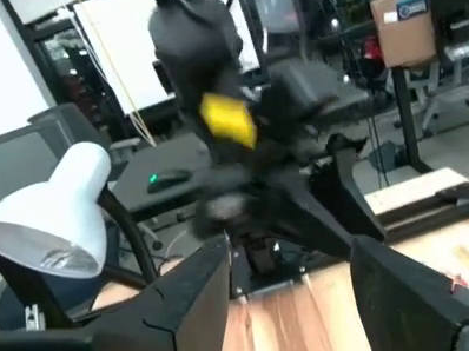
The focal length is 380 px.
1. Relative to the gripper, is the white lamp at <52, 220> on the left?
yes
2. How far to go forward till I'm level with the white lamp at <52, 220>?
23.7 centimeters
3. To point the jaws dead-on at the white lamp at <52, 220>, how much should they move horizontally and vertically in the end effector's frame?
left: 21.2 centimeters; down: 10.6 centimeters
